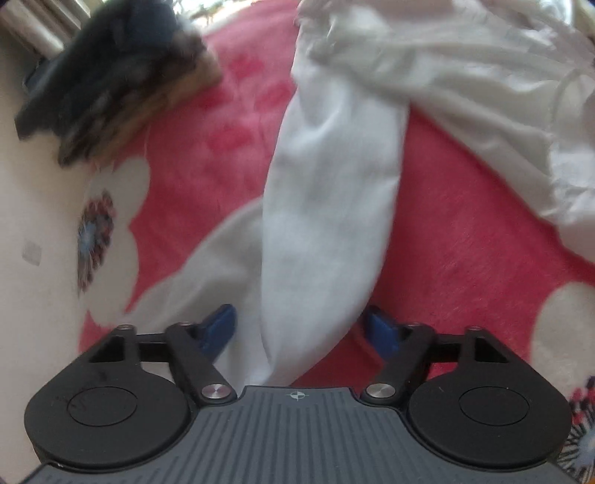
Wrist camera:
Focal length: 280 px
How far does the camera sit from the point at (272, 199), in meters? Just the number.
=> 0.184
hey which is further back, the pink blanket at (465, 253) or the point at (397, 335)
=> pink blanket at (465, 253)
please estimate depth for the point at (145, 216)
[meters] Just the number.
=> 0.241
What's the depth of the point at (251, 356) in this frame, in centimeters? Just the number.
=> 16.2
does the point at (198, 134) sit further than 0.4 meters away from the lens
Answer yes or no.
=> No
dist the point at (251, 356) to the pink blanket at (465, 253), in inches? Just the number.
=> 6.0
